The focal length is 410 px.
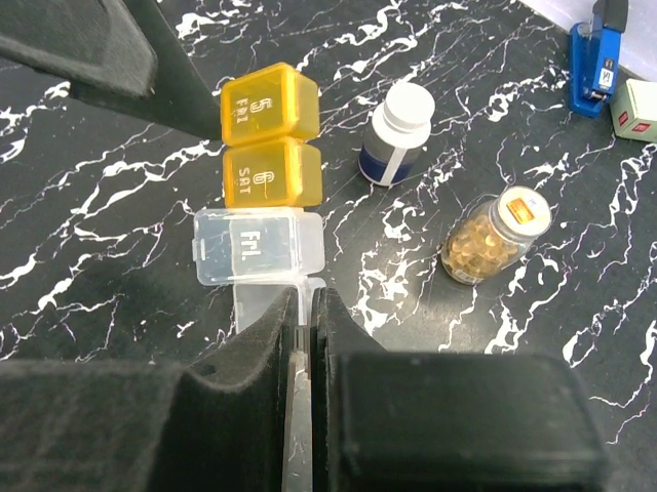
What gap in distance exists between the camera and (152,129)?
37.6 cm

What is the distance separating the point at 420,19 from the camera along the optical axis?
0.482 metres

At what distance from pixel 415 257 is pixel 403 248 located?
0.51 inches

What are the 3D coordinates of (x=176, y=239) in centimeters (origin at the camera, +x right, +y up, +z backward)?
(-12.8, 0.9, -33.8)

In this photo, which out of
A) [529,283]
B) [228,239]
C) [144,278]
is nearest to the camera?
[228,239]

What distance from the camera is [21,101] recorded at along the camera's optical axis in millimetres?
370

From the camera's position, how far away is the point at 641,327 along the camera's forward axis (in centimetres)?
36.0

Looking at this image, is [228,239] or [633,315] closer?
[228,239]

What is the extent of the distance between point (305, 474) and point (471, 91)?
1.351 feet

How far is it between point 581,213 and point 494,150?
107 millimetres

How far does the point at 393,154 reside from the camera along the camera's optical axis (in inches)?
13.24

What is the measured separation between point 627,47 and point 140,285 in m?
0.632

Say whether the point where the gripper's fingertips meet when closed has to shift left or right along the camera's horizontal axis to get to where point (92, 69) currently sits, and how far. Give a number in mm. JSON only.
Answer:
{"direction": "left", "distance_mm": 53}

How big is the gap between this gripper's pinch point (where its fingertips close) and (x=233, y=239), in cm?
3.6

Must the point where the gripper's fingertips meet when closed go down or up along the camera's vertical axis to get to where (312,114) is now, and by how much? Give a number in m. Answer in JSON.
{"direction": "up", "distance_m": 0.073}

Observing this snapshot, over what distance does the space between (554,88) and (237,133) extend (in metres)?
0.445

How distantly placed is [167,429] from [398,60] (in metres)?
0.484

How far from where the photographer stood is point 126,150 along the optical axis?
0.364 meters

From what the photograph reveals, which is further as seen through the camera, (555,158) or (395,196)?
(555,158)

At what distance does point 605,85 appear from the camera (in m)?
0.428

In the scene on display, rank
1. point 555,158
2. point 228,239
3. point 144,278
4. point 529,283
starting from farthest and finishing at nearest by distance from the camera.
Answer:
point 555,158
point 529,283
point 144,278
point 228,239

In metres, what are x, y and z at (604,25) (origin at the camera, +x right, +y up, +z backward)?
(0.306, 0.251, -0.445)

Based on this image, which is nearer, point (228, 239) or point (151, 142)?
point (228, 239)

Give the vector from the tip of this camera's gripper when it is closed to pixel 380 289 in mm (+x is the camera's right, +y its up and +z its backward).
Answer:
(51, -17, -194)

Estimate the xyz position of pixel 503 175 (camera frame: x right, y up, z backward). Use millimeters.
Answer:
(176, 75, -407)

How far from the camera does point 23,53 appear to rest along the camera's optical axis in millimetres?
99

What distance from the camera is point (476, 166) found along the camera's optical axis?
1.335 ft
